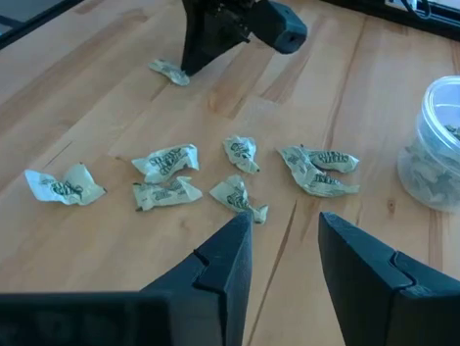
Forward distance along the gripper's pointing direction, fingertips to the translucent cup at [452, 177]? approximately 13.9 cm
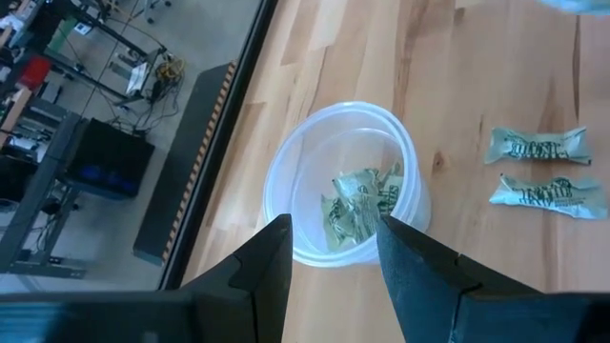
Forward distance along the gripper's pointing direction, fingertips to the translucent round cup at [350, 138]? approximately 12.0 cm
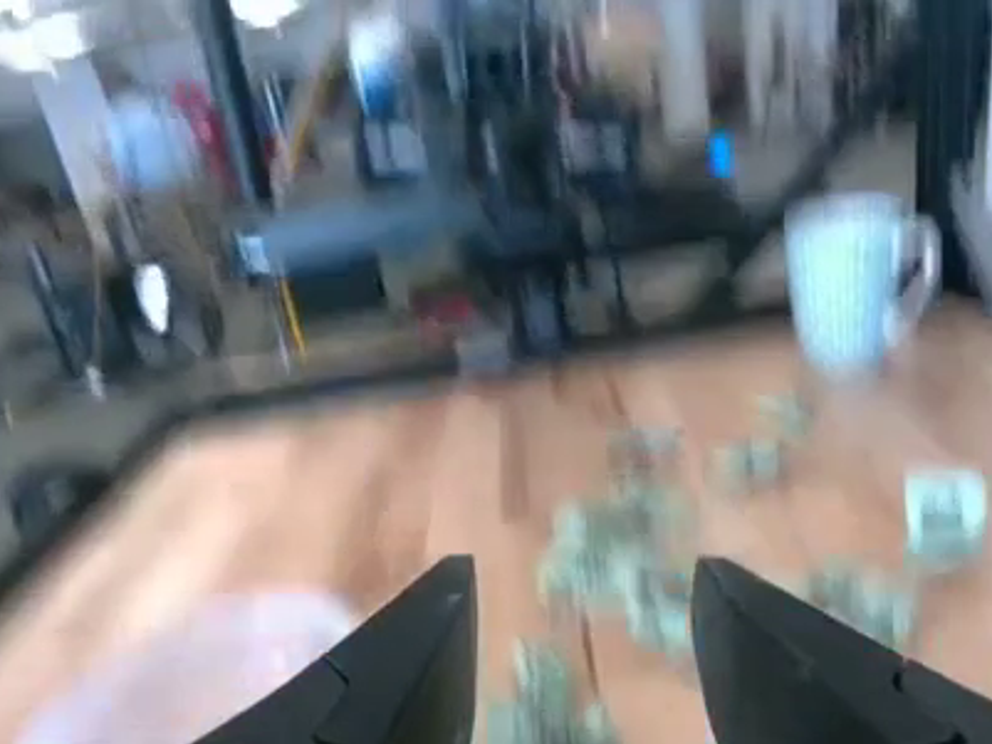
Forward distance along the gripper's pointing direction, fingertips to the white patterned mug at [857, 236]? approximately 38.6 cm
